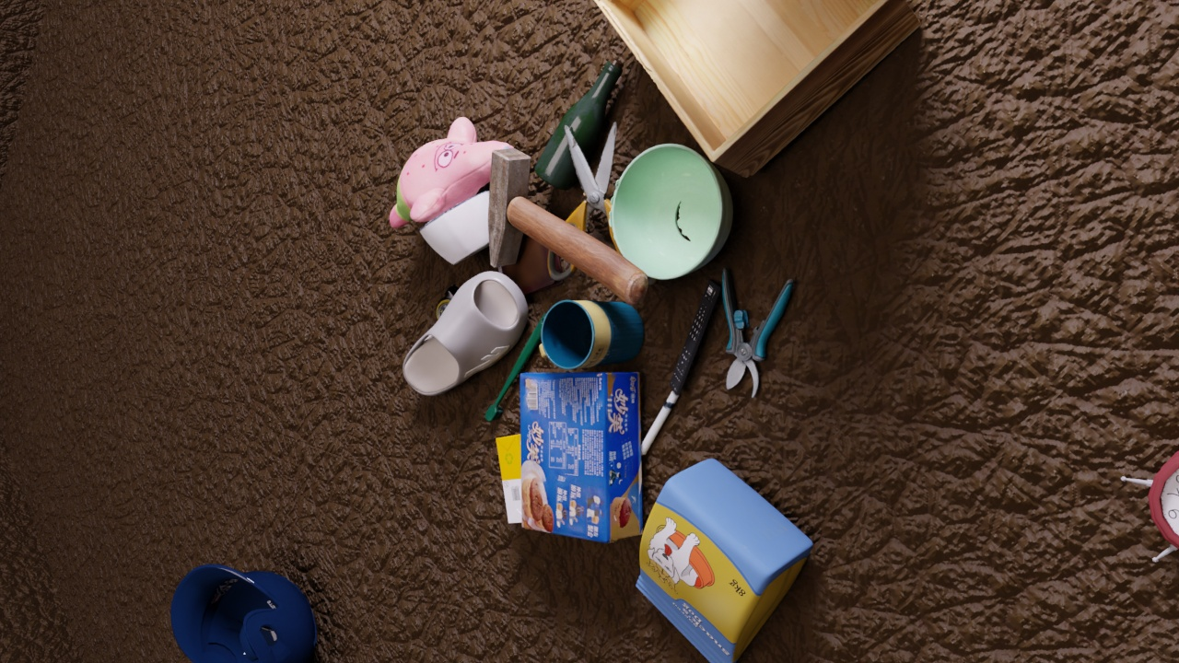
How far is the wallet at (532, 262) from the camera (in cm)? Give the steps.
Edges: (524, 239), (569, 274)
Actual span parallel to the image plane: about 8.0 cm
Apparent span = sqrt((569 - 524)^2 + (274 - 239)^2) = 57 px
Focal length: about 850 px
Distance from the camera = focal length * actual span / apparent span = 850 * 8.0 / 57 = 119.3 cm
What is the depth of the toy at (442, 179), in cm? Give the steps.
Edges: (392, 227), (503, 141)
Actual span parallel to the image plane: about 19.9 cm
Apparent span = sqrt((503 - 392)^2 + (227 - 141)^2) = 140 px
Distance from the camera = focal length * actual span / apparent span = 850 * 19.9 / 140 = 120.8 cm
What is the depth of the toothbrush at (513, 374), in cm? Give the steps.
Edges: (546, 315), (485, 420)
Actual span parallel to the image plane: about 17.0 cm
Apparent span = sqrt((546 - 485)^2 + (420 - 315)^2) = 121 px
Distance from the camera = focal length * actual span / apparent span = 850 * 17.0 / 121 = 119.4 cm
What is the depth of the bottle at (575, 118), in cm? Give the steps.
Edges: (615, 61), (552, 187)
Actual span parallel to the image plane: about 17.8 cm
Apparent span = sqrt((615 - 552)^2 + (187 - 61)^2) = 141 px
Distance from the camera = focal length * actual span / apparent span = 850 * 17.8 / 141 = 107.3 cm
